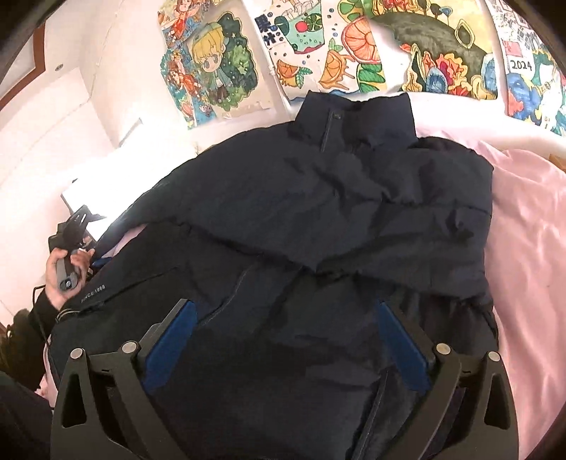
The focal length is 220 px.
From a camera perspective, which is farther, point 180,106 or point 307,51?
point 180,106

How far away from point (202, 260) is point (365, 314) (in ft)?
0.72

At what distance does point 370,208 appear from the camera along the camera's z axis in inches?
9.86

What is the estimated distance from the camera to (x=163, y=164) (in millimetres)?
1212

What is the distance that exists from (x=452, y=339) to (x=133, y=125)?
1723mm

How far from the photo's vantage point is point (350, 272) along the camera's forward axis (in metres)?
0.21

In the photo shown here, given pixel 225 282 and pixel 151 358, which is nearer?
pixel 151 358

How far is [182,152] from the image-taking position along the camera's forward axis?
38.52 inches

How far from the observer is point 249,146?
1.315ft

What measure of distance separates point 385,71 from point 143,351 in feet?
1.75

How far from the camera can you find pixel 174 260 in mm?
302

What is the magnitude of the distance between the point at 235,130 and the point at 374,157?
0.55 m

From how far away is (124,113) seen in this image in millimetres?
1034

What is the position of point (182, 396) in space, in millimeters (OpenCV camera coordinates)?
(-80, 124, 125)

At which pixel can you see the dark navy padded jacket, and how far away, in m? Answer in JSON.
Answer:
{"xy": [318, 219], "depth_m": 0.271}

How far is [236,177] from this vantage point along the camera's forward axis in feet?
1.21

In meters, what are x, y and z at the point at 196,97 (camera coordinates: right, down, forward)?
(-0.324, -0.522, 0.642)

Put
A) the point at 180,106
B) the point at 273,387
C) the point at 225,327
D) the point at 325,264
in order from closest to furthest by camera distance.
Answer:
the point at 273,387 → the point at 225,327 → the point at 325,264 → the point at 180,106

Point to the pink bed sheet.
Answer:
(531, 248)
